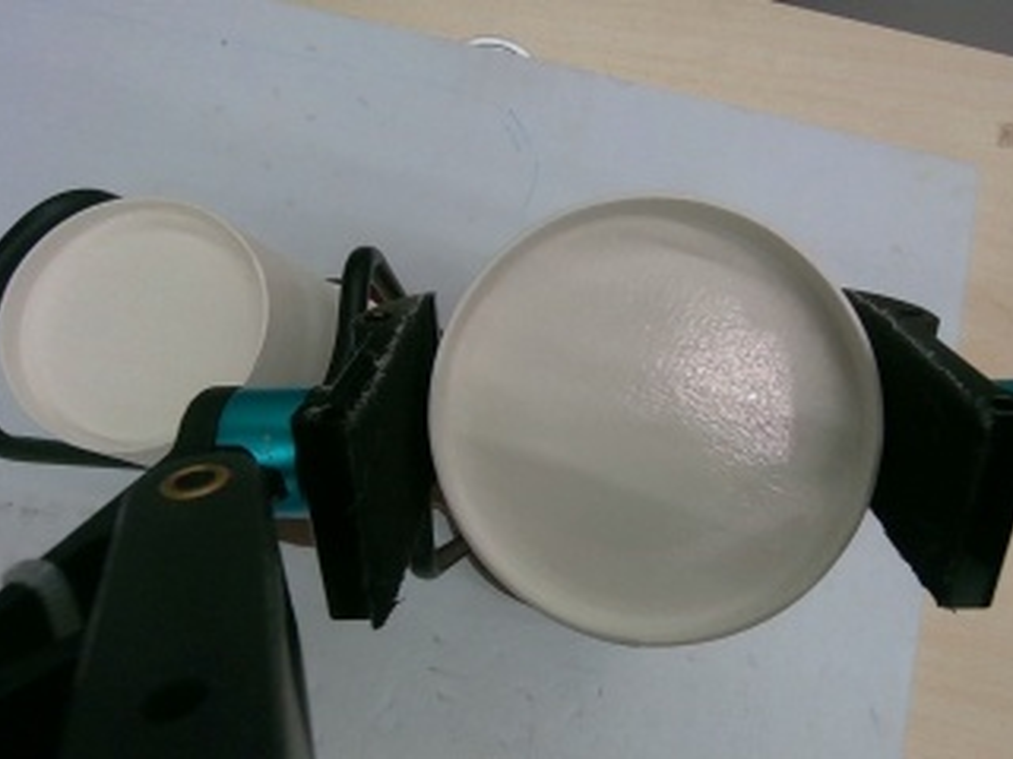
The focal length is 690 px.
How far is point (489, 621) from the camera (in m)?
0.268
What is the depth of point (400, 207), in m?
0.298
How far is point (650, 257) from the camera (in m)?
0.096
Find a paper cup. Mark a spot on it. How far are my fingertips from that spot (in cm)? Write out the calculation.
Where the fingertips would meet: pixel (636, 418), depth ≈ 11.2 cm
Paper cup: pixel (156, 308), depth ≈ 14.1 cm
Ahead = object depth - fingertip depth = 14.1 - 11.2 = 2.9 cm
Right of the fingertips ≈ -9.6 cm
Down from the fingertips ≈ -2.1 cm
Straight-line distance = √(ahead² + right² + down²) = √(2.9² + (-9.6)² + (-2.1)²) = 10.2 cm
